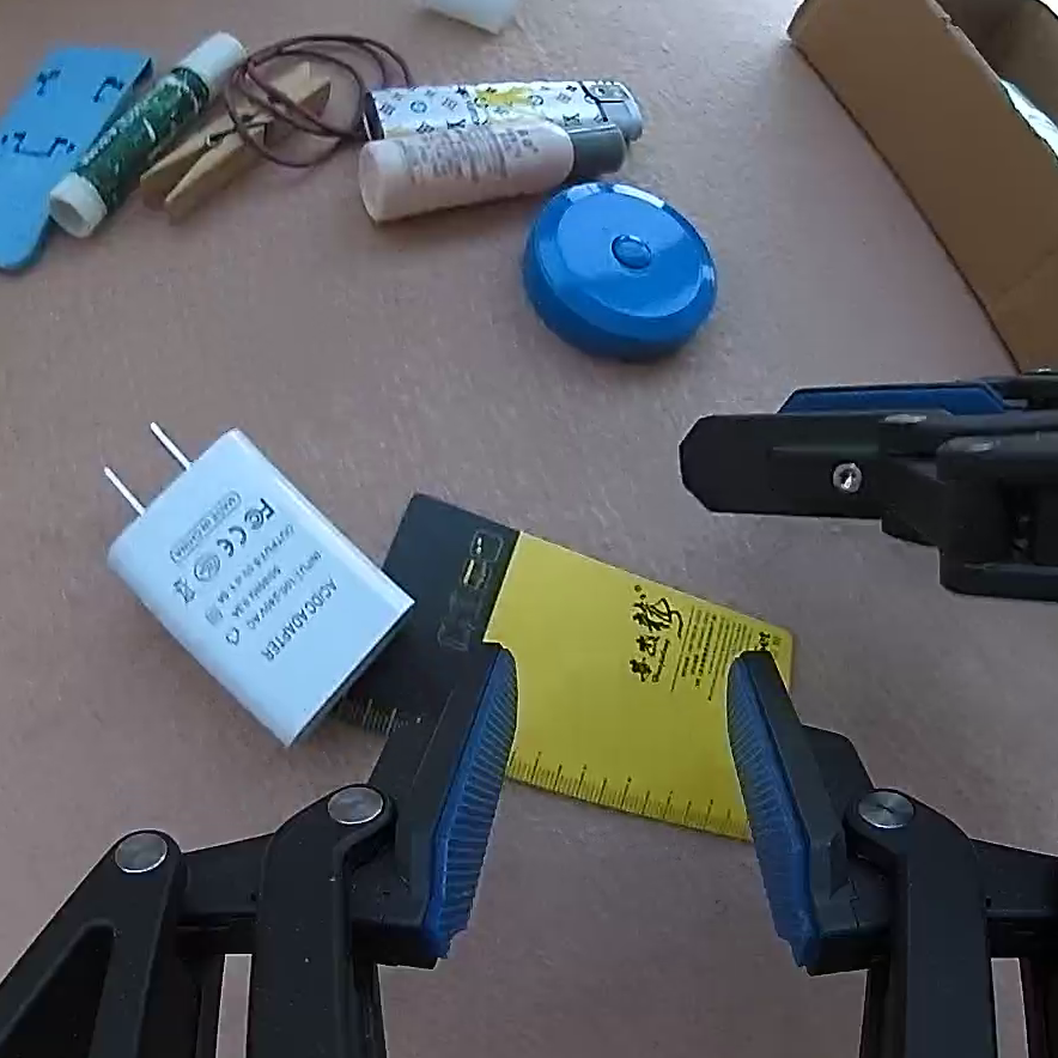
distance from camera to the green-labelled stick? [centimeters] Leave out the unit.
14.2
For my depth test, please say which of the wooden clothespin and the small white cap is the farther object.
small white cap
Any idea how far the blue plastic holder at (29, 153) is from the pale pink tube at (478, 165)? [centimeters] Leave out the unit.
12.6
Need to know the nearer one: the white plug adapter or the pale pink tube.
white plug adapter
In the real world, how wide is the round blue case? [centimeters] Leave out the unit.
4.9
